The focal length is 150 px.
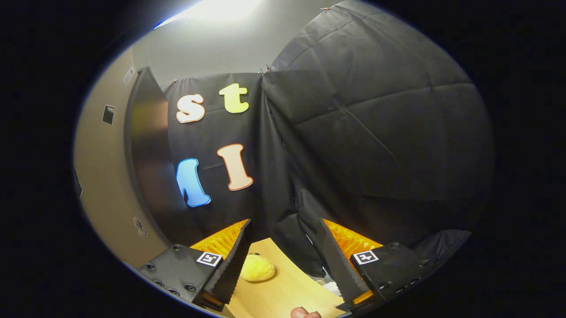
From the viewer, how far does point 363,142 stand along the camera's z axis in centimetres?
38.7

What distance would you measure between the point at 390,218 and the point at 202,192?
2.800 feet

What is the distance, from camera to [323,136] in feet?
1.735

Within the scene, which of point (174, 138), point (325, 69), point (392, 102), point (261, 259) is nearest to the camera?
point (392, 102)

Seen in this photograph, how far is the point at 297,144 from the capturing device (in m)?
0.708

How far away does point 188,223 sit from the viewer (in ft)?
1.322

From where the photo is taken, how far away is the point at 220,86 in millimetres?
737

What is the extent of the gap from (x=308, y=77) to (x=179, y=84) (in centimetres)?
75.7

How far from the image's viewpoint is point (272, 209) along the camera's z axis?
874 millimetres

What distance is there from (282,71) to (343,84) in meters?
0.442

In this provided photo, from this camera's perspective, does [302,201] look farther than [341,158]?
Yes

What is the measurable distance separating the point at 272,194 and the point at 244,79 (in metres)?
0.936

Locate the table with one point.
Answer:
[283, 296]

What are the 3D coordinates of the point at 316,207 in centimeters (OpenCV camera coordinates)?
(19.0, 29.2, 76.0)

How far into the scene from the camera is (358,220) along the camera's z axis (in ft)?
1.590

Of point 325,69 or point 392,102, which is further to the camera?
point 325,69

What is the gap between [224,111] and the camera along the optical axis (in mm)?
763

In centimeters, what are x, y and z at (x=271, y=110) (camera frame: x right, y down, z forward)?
(-8.0, -38.1, 85.9)
